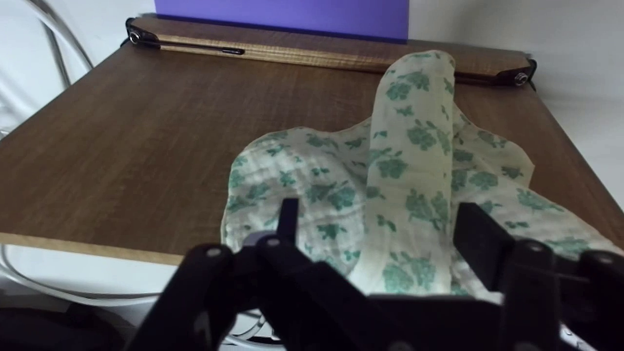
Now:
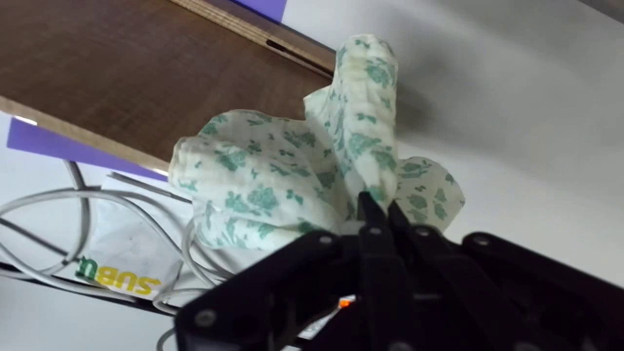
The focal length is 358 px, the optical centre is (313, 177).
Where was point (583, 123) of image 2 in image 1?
out of view
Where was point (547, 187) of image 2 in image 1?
out of view
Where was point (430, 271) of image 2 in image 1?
on the gripper
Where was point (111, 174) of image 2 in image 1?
hidden
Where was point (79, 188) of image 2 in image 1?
hidden
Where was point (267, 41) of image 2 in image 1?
hidden
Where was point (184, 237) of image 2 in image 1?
hidden
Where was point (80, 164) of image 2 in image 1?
hidden
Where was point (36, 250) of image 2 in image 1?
hidden
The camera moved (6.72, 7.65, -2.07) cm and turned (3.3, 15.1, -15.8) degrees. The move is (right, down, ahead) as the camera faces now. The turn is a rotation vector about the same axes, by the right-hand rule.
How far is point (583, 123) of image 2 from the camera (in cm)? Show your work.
Same point in image 1: out of view, so can't triangulate
Estimated depth ≈ 48.4 cm
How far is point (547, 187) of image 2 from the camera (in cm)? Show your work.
Same point in image 1: out of view, so can't triangulate
Estimated depth ≈ 51.1 cm
